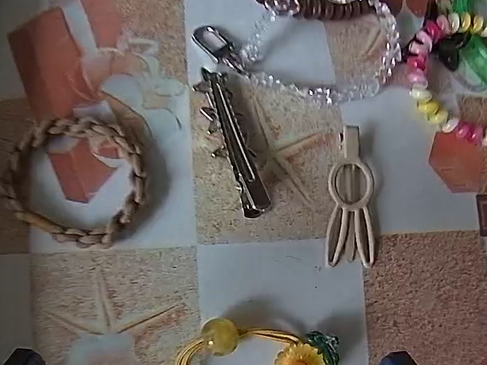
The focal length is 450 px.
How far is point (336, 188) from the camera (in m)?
0.167
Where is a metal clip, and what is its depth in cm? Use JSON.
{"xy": [237, 146], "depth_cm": 16.4}
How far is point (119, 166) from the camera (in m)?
0.168
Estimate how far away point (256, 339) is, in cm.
16.0
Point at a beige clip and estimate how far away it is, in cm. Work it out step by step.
Location: (349, 208)
Opposite edges: (351, 261), (354, 125)
Size in pixels = √((354 - 351)² + (261 - 125)²) = 136 px
Physical size ≈ 5.3 cm
Depth = focal length · physical size / size in pixels = 450 · 5.3 / 136 = 17.5 cm
